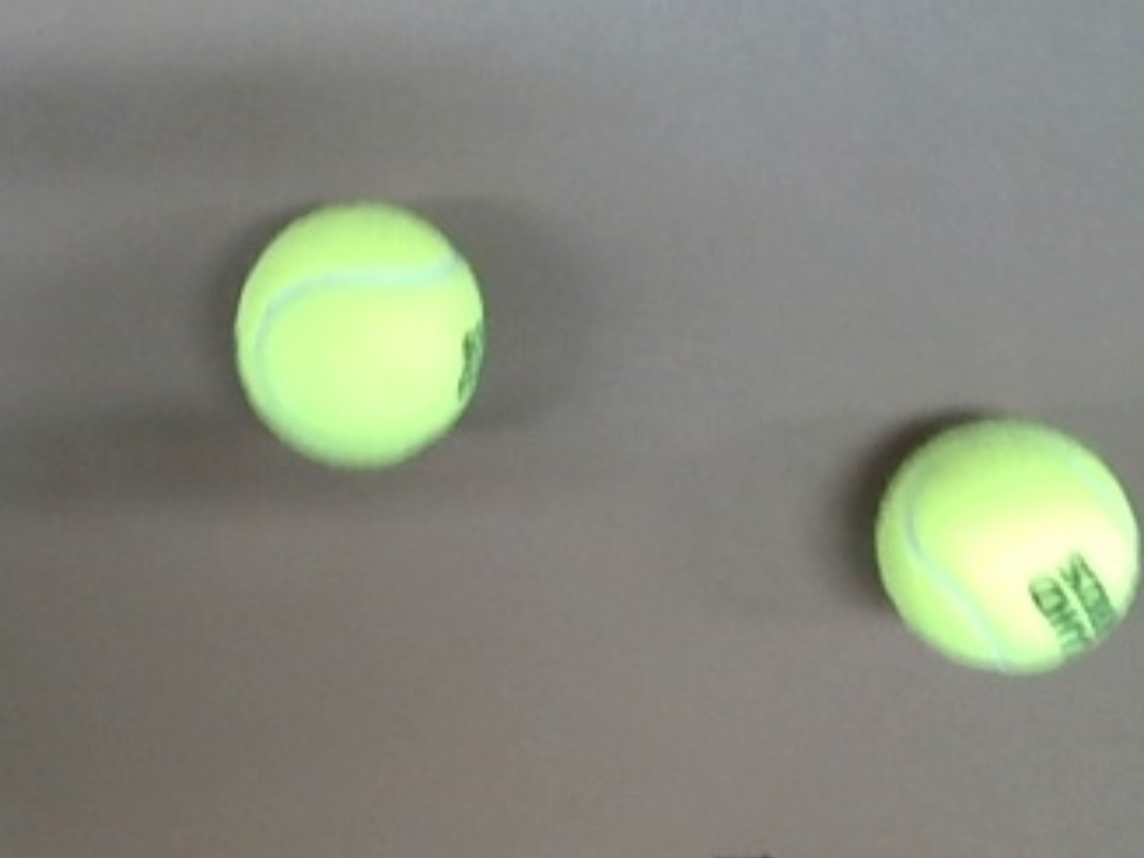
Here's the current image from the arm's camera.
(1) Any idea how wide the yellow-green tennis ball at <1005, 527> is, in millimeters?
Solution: 66 millimeters
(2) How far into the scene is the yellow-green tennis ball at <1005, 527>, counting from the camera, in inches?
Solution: 13.8 inches
